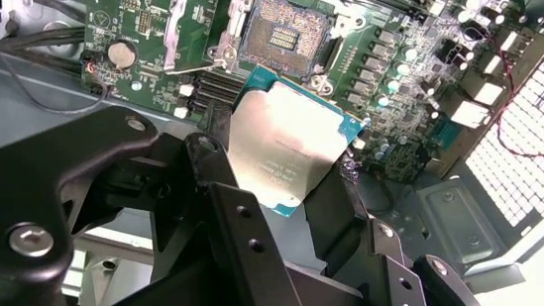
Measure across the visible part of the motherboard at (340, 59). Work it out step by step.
Real size ≈ 32.0 cm
Opposite edges: (83, 59), (516, 59)
Size in pixels = 516 - 83 = 433 px
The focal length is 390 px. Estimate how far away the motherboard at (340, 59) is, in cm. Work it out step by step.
Depth = focal length × real size / size in pixels = 390 × 32.0 / 433 = 28.8 cm
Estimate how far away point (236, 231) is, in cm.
8.0
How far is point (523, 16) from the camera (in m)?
0.270
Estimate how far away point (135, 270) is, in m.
0.409
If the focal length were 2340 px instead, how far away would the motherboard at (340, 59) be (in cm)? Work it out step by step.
Depth = focal length × real size / size in pixels = 2340 × 32.0 / 433 = 172.9 cm
